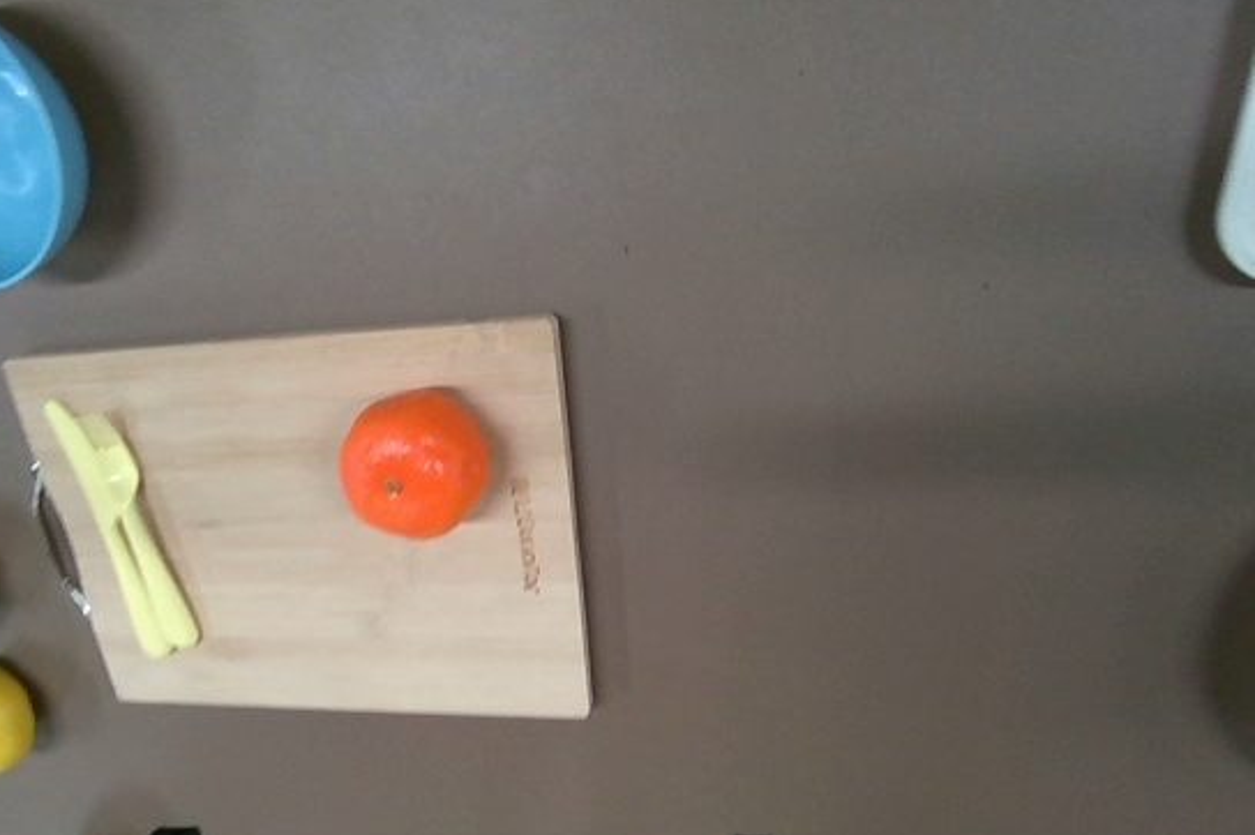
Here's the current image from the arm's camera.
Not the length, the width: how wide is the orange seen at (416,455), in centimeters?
7.5
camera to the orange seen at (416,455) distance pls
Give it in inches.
17.1
